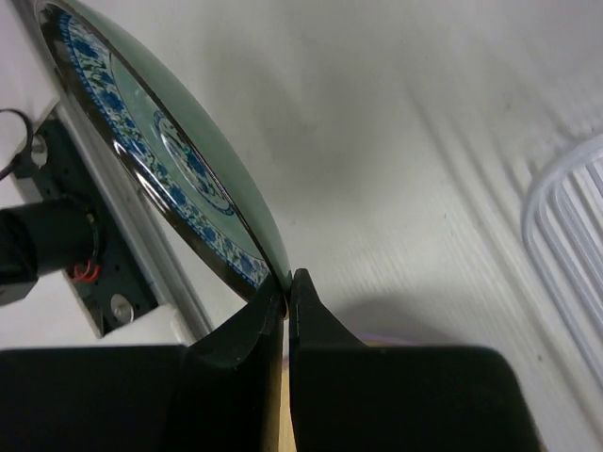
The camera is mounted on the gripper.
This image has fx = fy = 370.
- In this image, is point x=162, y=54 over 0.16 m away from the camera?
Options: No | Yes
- Yes
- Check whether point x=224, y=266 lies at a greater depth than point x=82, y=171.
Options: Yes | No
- No
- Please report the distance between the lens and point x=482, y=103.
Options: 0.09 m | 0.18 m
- 0.18 m
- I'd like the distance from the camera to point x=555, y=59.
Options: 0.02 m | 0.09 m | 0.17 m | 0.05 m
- 0.17 m
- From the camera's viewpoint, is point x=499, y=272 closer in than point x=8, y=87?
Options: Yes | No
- Yes
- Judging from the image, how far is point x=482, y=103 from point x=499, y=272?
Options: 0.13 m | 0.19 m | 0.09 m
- 0.09 m
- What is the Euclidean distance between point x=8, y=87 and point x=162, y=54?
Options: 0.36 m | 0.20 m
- 0.20 m
